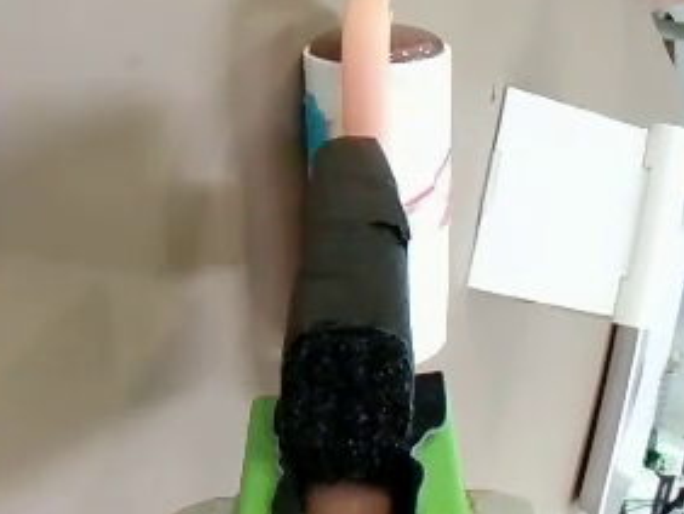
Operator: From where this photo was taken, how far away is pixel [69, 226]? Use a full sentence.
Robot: The range from the camera to pixel [69, 226] is 200mm.
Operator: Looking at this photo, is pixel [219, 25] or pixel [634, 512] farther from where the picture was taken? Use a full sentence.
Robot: Given pixel [219, 25] and pixel [634, 512], the farther one from the lens is pixel [634, 512].
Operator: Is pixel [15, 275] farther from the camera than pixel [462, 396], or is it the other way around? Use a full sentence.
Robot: Between pixel [15, 275] and pixel [462, 396], the object deeper in the scene is pixel [462, 396].
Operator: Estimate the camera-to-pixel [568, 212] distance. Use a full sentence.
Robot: The distance between the lens and pixel [568, 212] is 440mm.
